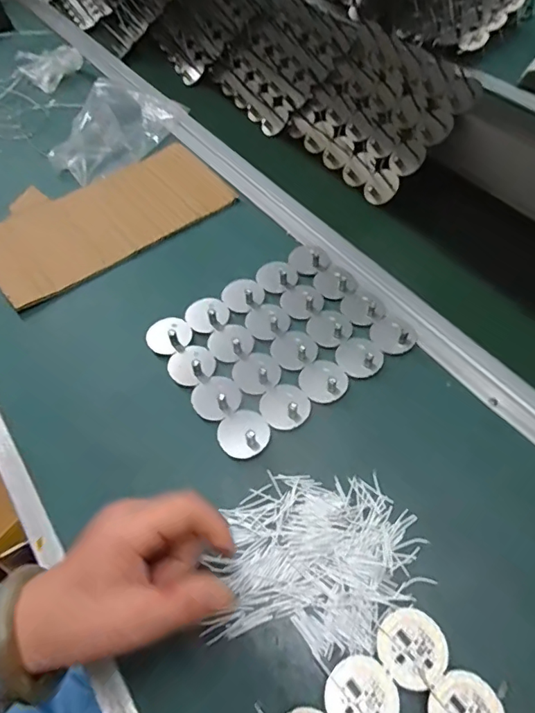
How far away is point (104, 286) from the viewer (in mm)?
549

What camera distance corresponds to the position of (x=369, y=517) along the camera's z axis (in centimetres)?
37.9

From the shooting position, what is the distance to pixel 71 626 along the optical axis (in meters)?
0.262

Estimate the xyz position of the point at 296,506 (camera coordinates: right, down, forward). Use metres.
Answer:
(0.024, 0.121, 0.386)

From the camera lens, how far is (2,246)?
1.942 feet

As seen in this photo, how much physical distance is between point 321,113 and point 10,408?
56.2 centimetres

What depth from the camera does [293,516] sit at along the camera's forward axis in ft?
1.251

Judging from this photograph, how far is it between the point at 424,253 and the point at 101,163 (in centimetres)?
46.7

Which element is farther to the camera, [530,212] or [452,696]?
[530,212]

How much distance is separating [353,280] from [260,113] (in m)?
0.370

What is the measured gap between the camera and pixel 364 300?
0.502 meters

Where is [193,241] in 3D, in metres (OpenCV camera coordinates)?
(-0.090, -0.140, 0.578)

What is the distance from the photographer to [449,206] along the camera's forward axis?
0.568 m

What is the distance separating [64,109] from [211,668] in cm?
81.4

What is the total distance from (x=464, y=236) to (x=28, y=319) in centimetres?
50.7

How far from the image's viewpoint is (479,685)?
0.990 feet

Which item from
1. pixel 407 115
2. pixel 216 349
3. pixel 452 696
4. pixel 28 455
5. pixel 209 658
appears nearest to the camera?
pixel 452 696

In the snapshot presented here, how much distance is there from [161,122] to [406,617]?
0.720m

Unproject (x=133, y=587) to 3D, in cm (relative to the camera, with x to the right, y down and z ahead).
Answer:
(-7.3, 12.7, 26.5)

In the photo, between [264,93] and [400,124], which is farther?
[264,93]

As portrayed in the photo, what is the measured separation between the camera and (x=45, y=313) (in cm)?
53.0

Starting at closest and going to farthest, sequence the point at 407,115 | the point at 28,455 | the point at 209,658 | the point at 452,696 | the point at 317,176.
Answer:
the point at 452,696
the point at 209,658
the point at 28,455
the point at 407,115
the point at 317,176
